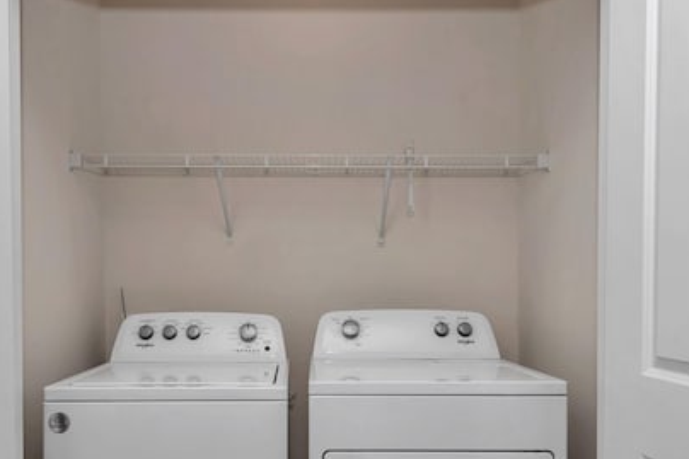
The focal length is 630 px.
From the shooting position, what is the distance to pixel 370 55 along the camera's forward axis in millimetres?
2697

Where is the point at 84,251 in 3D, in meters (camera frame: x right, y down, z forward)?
(-1.00, 0.09, 2.39)

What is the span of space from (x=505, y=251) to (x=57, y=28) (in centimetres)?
193

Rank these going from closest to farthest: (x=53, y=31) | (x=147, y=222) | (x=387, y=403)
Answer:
(x=387, y=403)
(x=53, y=31)
(x=147, y=222)

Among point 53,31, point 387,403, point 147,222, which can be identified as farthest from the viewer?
point 147,222

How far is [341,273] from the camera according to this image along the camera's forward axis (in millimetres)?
2655

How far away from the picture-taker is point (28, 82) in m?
1.99

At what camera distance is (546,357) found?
240 centimetres

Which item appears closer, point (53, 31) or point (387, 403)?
point (387, 403)

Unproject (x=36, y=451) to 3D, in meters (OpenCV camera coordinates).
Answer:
(-1.04, 0.75, 2.08)

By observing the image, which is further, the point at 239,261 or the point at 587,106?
the point at 239,261

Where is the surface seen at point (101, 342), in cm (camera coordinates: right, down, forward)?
(-101, 47, 258)

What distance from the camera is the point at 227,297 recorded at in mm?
2624

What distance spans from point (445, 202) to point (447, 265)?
0.87ft

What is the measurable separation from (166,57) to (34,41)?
649 mm

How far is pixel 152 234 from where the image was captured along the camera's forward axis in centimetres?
262

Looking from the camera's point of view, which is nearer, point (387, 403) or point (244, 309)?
point (387, 403)

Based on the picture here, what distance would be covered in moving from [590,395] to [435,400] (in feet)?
1.94

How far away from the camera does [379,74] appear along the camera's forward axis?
2.69 m

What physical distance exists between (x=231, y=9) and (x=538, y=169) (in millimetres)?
1412

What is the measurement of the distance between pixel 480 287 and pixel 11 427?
187cm

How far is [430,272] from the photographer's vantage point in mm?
2663

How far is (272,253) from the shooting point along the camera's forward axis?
2640 millimetres
